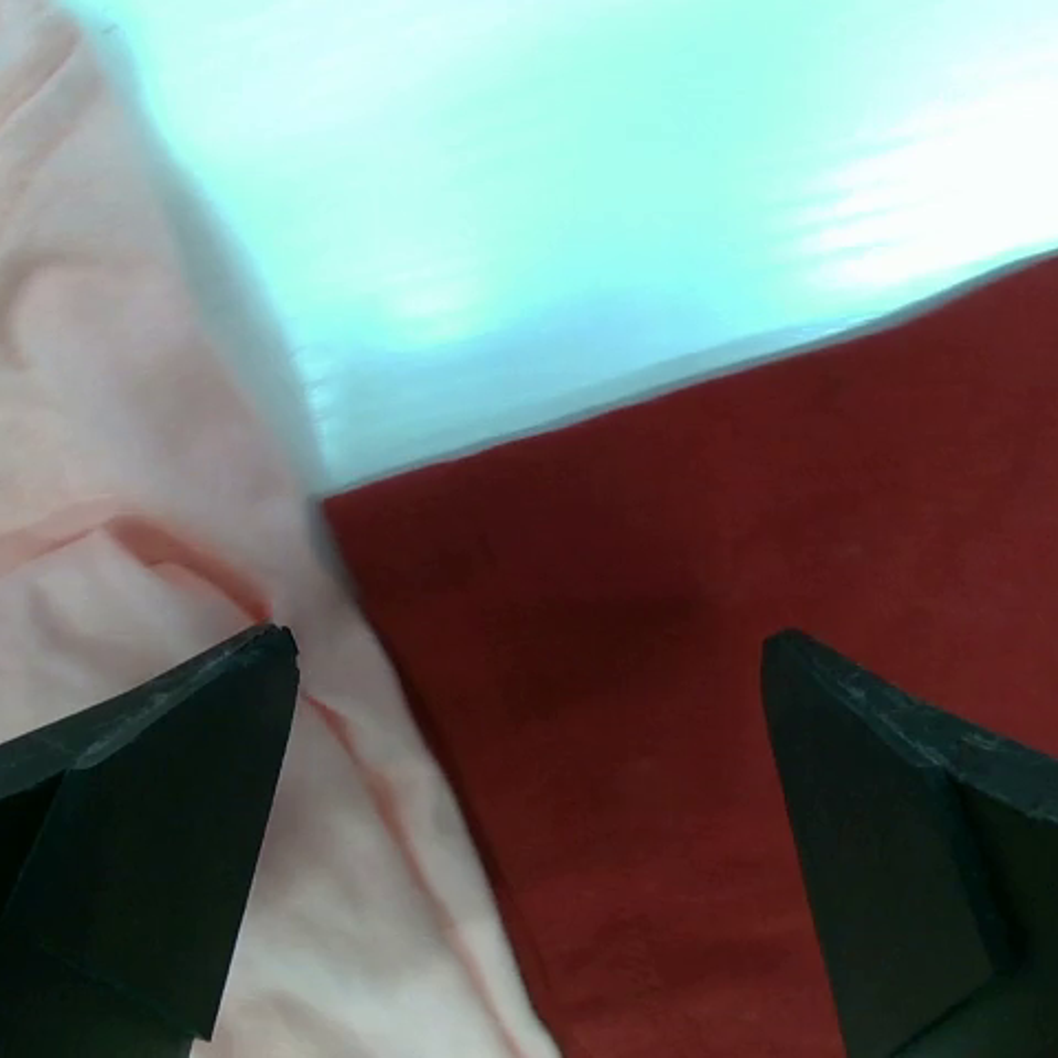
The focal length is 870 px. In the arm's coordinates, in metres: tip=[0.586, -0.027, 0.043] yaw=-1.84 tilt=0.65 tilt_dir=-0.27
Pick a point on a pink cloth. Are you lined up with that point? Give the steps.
Pink cloth: pixel (78, 505)
Where the gripper would land if lowered straight down: (531, 603)
Gap right in the picture ≈ -0.078 m
Gap up in the picture ≈ 0.023 m
Picture right, in the arm's axes = (cos(yaw), sin(yaw)) = (cos(-1.84), sin(-1.84)) = (-0.266, -0.964)
Picture up, in the arm's axes = (-sin(yaw), cos(yaw)) = (0.964, -0.266)
Move = gap right × picture right + gap up × picture up = -0.078 × (-0.266, -0.964) + 0.023 × (0.964, -0.266) = (0.043, 0.069) m
New position = tip + move = (0.586, -0.027) + (0.043, 0.069) = (0.629, 0.042) m
Length of the move = √(0.043² + 0.069²) = 0.081 m
Lined up (within 0.02 m)? 0.081 ≥ 0.02, so no
